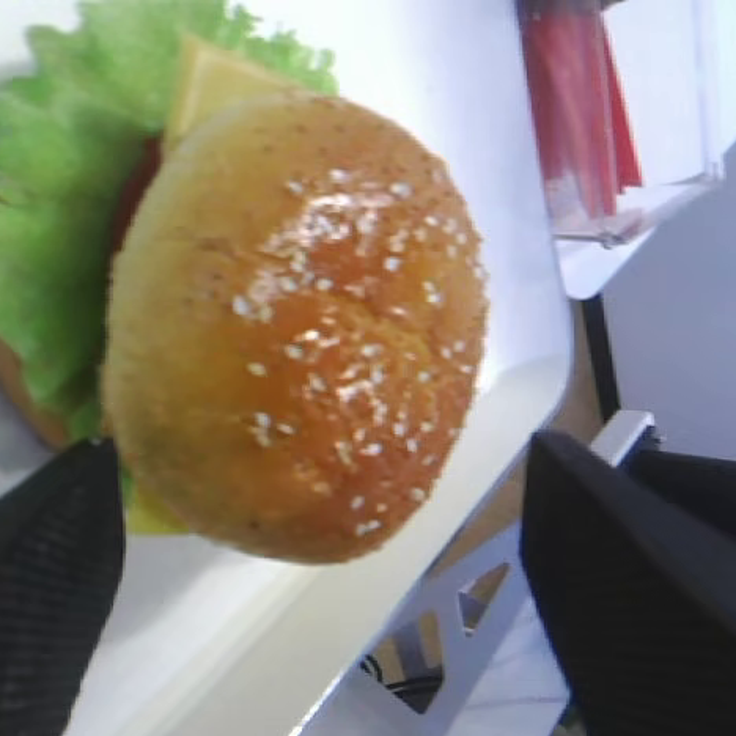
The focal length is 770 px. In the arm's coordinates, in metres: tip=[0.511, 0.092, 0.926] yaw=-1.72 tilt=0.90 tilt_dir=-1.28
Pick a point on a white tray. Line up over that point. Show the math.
White tray: at (225, 644)
Going straight down, the gripper lands at: (322, 521)
Offset right in the picture ~ 0.051 m (measured parallel to the ground, though from here the point appears left of the landing spot)
Offset up in the picture ~ -0.058 m
Picture right, in the arm's axes = (cos(yaw), sin(yaw)) = (cos(-1.72), sin(-1.72)) = (-0.149, -0.989)
Picture up, in the arm's axes = (-sin(yaw), cos(yaw)) = (0.989, -0.149)
Move = offset right * picture right + offset up * picture up = 0.051 * (-0.149, -0.989) + (-0.058) * (0.989, -0.149) = (-0.065, -0.042) m
New position = tip + move = (0.511, 0.092) + (-0.065, -0.042) = (0.446, 0.050) m
Length of the move = sqrt((-0.065)**2 + (-0.042)**2) = 0.077 m
Lined up before moving (within 0.02 m)? 0.077 >= 0.02, so no
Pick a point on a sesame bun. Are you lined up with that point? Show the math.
Sesame bun: at (299, 305)
Going straight down, the gripper lands at: (322, 521)
Offset right in the picture ~ -0.006 m
Offset up in the picture ~ 0.033 m
Picture right, in the arm's axes = (cos(yaw), sin(yaw)) = (cos(-1.72), sin(-1.72)) = (-0.149, -0.989)
Picture up, in the arm's axes = (-sin(yaw), cos(yaw)) = (0.989, -0.149)
Move = offset right * picture right + offset up * picture up = -0.006 * (-0.149, -0.989) + 0.033 * (0.989, -0.149) = (0.034, 0.001) m
New position = tip + move = (0.511, 0.092) + (0.034, 0.001) = (0.545, 0.093) m
Length of the move = sqrt(0.034**2 + 0.001**2) = 0.034 m
Lined up (within 0.02 m)? 0.034 >= 0.02, so no
